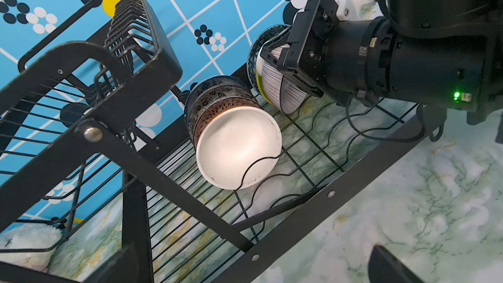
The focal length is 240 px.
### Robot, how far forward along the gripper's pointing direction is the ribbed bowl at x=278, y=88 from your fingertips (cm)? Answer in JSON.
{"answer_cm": 20.7}

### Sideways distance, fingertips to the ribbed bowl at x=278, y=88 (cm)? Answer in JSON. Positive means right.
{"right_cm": 3.8}

